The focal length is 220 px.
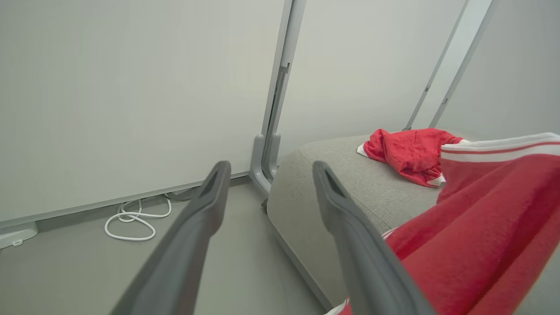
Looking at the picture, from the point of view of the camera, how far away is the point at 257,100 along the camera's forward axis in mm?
726

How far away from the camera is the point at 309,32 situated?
2.279 ft

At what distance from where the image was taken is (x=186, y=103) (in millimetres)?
602

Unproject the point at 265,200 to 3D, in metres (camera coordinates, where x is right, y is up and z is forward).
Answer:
(-0.049, -0.156, 0.790)

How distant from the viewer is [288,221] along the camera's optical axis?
1.768ft

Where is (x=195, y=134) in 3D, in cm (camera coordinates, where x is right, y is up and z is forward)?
(-25.8, 7.1, 66.3)

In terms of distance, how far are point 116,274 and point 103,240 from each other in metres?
0.125

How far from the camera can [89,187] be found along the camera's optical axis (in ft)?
1.861

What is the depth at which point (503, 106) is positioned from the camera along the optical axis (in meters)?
1.004

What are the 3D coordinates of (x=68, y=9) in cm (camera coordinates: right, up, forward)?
(-40.5, 28.4, 38.1)

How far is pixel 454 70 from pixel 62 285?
5.862 feet

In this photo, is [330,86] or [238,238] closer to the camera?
[238,238]

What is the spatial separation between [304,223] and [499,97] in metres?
1.228

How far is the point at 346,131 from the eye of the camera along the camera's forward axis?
1093 millimetres

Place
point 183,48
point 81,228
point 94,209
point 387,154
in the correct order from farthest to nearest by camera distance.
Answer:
1. point 94,209
2. point 81,228
3. point 183,48
4. point 387,154

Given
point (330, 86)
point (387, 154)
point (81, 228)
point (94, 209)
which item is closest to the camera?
point (387, 154)

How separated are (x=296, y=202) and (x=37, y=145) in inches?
23.63

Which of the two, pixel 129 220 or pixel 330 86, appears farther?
pixel 330 86

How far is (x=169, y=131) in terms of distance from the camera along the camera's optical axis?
61.4cm

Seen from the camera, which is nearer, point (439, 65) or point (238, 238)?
point (238, 238)

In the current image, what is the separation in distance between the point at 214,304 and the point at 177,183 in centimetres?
37.7

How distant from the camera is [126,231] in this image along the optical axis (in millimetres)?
625

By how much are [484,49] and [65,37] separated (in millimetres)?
1606
